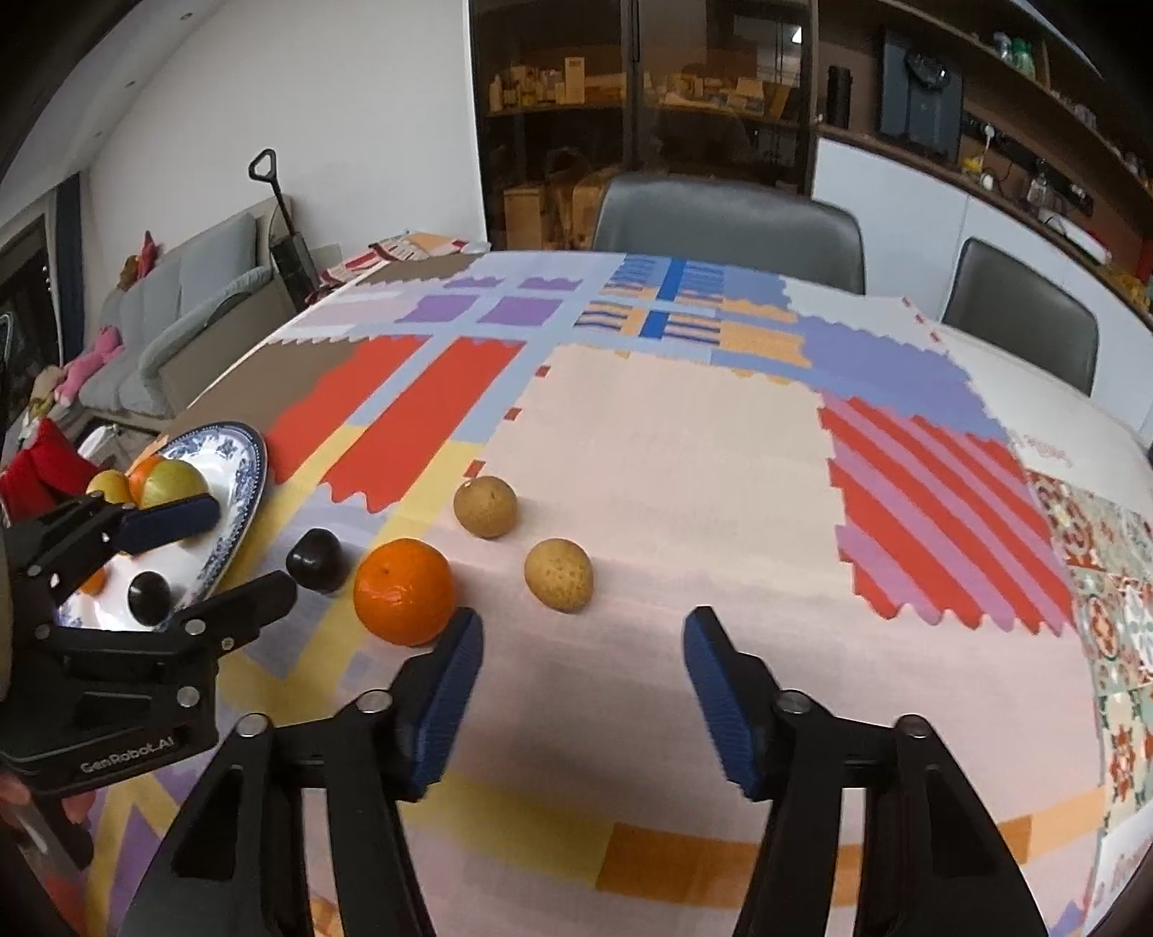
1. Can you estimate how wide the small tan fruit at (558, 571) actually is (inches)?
1.0 in
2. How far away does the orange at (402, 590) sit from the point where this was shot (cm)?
13.7 cm
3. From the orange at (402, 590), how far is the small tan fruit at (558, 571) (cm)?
5.5 cm
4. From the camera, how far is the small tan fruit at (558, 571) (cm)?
15.6 cm
